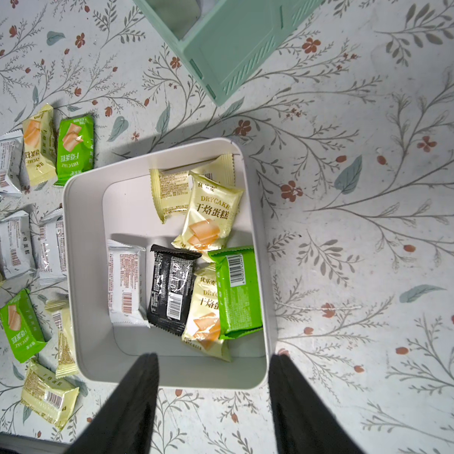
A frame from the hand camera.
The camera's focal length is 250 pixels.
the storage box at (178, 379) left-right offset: left by 34 millimetres
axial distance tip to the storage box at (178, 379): 77 millimetres
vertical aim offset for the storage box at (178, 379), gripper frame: down by 123 millimetres
